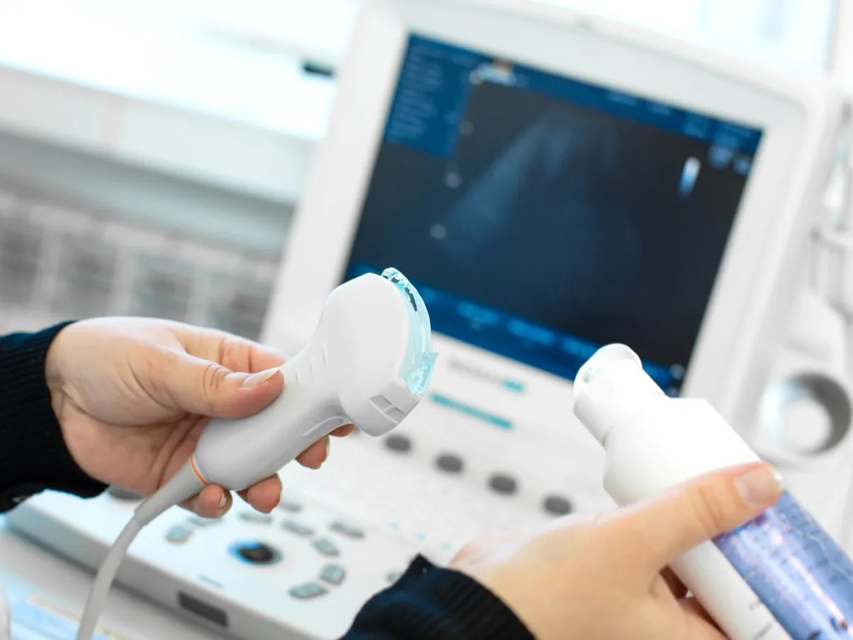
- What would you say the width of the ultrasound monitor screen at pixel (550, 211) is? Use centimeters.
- 29.0 cm.
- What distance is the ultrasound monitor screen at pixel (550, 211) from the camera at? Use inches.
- 48.4 in.
